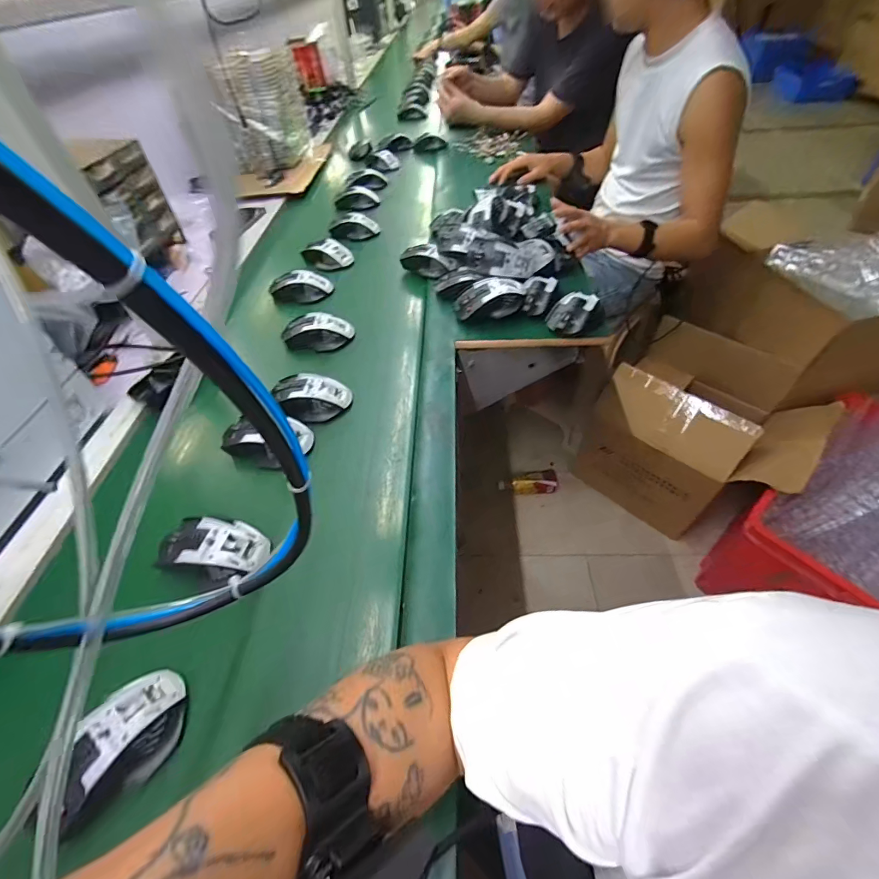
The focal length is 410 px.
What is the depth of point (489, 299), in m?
0.65
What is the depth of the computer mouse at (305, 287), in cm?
78.3
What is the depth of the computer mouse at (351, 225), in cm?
94.1
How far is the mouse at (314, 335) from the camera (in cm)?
68.3
